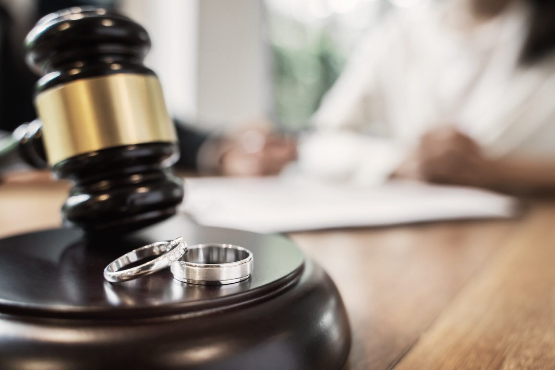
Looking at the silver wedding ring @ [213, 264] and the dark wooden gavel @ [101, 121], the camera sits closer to the silver wedding ring.
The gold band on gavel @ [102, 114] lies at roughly 21 centimeters from the camera.
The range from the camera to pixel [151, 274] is 18 centimeters.
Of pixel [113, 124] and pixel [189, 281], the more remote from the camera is pixel [113, 124].
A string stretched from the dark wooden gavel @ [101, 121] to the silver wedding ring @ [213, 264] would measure 7 centimeters.
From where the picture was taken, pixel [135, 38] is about 22 centimeters away.
